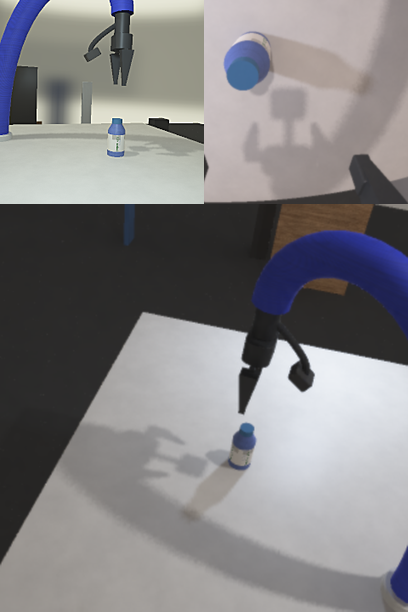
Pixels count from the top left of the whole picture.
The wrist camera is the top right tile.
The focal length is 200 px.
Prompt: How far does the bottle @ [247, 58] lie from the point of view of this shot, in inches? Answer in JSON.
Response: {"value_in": 6.8}

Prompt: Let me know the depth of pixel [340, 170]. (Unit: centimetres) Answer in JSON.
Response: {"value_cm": 41.7}

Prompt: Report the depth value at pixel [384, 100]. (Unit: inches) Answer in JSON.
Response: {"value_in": 13.3}

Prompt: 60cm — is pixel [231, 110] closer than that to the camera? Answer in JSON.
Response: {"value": true}

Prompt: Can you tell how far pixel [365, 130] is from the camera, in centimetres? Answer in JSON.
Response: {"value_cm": 36.7}

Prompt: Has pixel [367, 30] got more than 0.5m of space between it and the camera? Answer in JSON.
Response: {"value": false}

